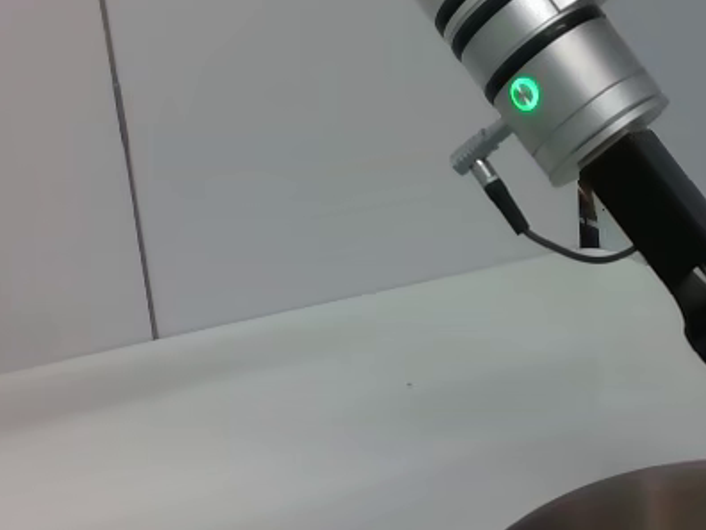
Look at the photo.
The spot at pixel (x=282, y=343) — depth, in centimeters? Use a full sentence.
The spot at pixel (x=282, y=343) is at a depth of 85.7 cm.
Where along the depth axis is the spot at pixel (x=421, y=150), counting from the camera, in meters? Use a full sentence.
Along the camera's viewing axis, the spot at pixel (x=421, y=150) is 0.939 m out.
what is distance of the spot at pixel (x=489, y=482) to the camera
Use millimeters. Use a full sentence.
From the viewpoint of this photo, the spot at pixel (x=489, y=482) is 610 mm away.
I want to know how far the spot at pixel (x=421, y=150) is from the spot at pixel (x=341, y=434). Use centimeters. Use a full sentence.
The real-world distance between the spot at pixel (x=421, y=150) and the spot at pixel (x=341, y=434) is approximately 33.0 cm.
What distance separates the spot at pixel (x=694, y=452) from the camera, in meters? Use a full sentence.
Seen from the camera, the spot at pixel (x=694, y=452) lies at a depth of 0.616 m.
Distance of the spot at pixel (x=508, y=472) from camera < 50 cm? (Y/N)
N.
